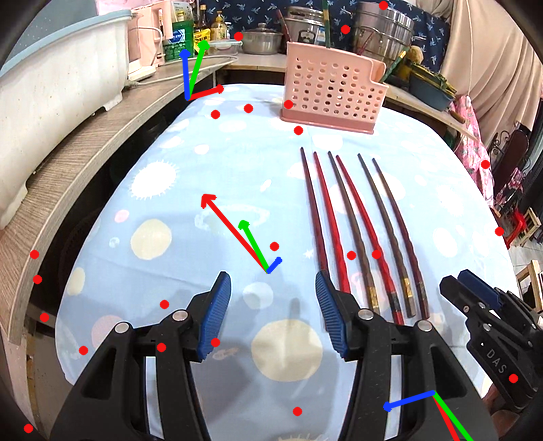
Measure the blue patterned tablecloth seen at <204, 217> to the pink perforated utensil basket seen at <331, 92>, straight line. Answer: 281 millimeters.
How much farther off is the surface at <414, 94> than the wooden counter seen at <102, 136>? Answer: 433 millimeters.
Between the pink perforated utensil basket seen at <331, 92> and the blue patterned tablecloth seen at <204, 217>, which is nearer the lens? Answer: The blue patterned tablecloth.
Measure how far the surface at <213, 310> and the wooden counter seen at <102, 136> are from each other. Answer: 274 millimeters.
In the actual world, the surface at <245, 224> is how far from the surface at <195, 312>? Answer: 129 millimeters.
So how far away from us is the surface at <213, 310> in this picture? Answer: 84 millimeters.
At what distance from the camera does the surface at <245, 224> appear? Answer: 203 millimeters.
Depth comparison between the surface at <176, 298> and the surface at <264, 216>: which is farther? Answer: The surface at <264, 216>.
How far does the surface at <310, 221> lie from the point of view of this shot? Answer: 211 millimeters.
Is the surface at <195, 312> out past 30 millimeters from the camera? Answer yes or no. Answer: Yes.
